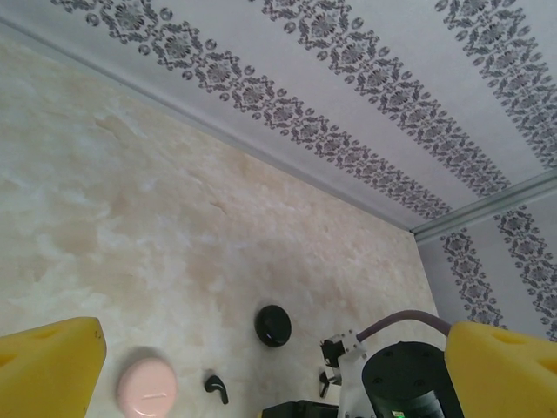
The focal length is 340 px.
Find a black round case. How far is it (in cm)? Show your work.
Pixel: (273, 325)
Endpoints: (272, 305), (272, 347)
Apparent span = 347 - 305 = 42 px
True span ≈ 4.7 cm
Depth = focal length * true span / apparent span = 340 * 4.7 / 42 = 38.0 cm
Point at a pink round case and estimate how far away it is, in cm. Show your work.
Pixel: (146, 387)
Endpoints: (117, 387), (176, 387)
Apparent span = 176 - 117 = 59 px
True span ≈ 4.8 cm
Depth = focal length * true span / apparent span = 340 * 4.8 / 59 = 27.7 cm
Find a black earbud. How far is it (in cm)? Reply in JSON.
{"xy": [215, 387], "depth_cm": 32.9}
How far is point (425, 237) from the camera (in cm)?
90.3
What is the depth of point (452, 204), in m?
0.821
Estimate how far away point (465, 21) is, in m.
0.419
